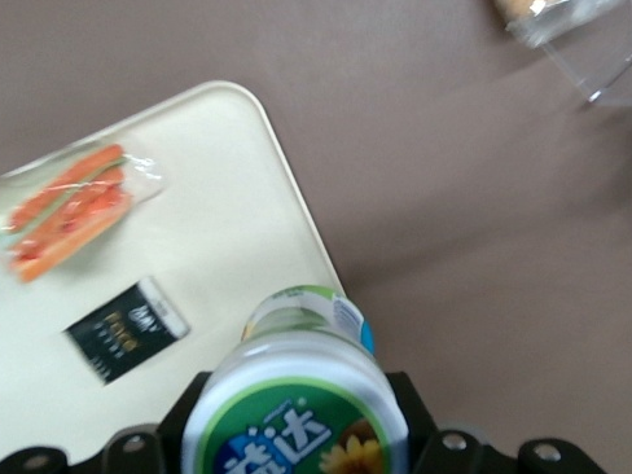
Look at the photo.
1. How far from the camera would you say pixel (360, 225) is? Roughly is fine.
approx. 39 cm
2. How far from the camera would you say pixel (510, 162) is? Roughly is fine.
approx. 37 cm
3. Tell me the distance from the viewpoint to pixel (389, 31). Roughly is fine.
approx. 35 cm
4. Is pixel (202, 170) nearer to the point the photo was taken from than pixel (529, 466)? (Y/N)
N
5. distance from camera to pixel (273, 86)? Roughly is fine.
approx. 37 cm
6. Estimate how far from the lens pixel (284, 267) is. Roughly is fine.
approx. 39 cm
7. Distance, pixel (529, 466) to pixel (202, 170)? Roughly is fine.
approx. 33 cm
